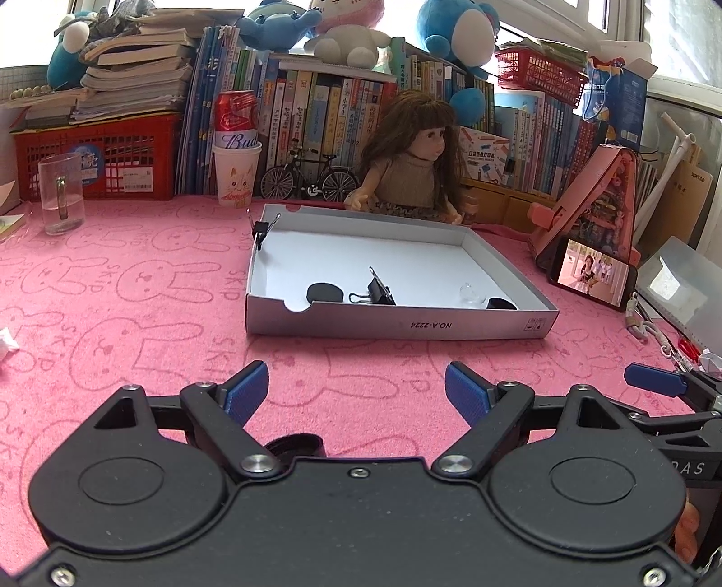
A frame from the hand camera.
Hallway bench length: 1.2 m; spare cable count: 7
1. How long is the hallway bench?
The hallway bench is 1.2 m long.
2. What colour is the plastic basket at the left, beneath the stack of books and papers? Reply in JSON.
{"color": "red"}
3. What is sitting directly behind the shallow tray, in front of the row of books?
A doll with long brown hair
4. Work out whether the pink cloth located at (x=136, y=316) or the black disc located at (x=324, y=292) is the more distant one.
black disc
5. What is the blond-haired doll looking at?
The doll's hair is brown, not blond.
